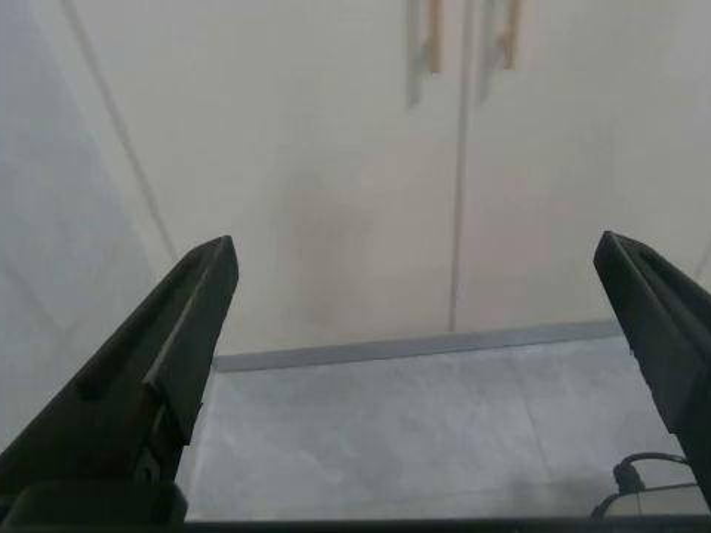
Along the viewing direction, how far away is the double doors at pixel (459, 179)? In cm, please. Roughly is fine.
The double doors at pixel (459, 179) sits about 64 cm away.
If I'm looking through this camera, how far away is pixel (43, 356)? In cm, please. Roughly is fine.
It's 48 cm away.
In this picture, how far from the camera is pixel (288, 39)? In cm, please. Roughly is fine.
52 cm, roughly.
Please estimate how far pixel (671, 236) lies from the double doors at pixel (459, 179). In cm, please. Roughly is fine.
It's about 36 cm.
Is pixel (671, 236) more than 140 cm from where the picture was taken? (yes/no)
No
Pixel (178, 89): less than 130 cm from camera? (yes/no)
Yes
